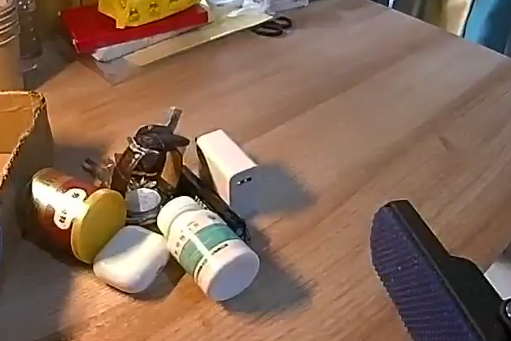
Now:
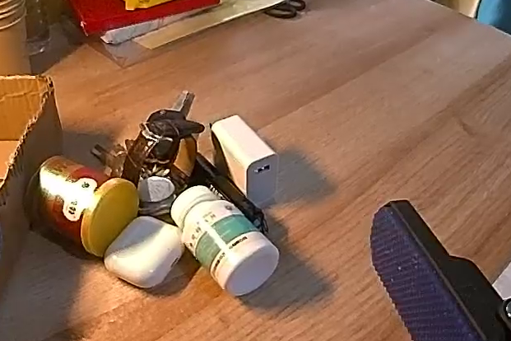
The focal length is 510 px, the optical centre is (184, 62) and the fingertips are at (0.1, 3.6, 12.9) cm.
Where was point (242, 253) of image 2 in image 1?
[223, 259]
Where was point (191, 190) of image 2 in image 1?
[176, 200]
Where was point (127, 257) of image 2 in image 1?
[114, 264]
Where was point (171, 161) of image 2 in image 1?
[158, 173]
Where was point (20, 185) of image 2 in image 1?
[13, 196]
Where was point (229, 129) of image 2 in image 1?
[214, 143]
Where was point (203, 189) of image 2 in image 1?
[188, 200]
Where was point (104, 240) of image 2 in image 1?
[93, 247]
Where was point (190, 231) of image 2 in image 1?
[175, 239]
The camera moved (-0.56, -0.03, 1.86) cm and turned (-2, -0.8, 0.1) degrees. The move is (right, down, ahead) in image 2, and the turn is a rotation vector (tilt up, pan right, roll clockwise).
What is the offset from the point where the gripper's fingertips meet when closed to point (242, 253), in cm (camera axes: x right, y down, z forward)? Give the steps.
Match in image 1: (223, 259)
Lens distortion: too large to triangulate
Depth by eye ≈ 29.1 cm
Right of the camera ≈ 3.5 cm
Down from the camera ≈ 11.5 cm
From the fingertips = (right, down, depth) − fingertips = (3.5, 11.5, 29.1) − (0.1, 3.6, 12.9) = (3.4, 7.9, 16.2) cm
Between the fingers? no
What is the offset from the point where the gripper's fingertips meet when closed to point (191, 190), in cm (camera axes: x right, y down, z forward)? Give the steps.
Match in image 1: (176, 200)
Lens distortion: small
With the camera's turn undone = (176, 200) rotated by (2, 0.8, -0.1) degrees = (183, 181)
Shift in y = 181 − 190 = -9 px, too small to triangulate
Depth by eye ≈ 34.4 cm
Right of the camera ≈ 0.4 cm
Down from the camera ≈ 8.9 cm
From the fingertips = (right, down, depth) − fingertips = (0.4, 8.9, 34.4) − (0.1, 3.6, 12.9) = (0.3, 5.3, 21.5) cm
Between the fingers? no
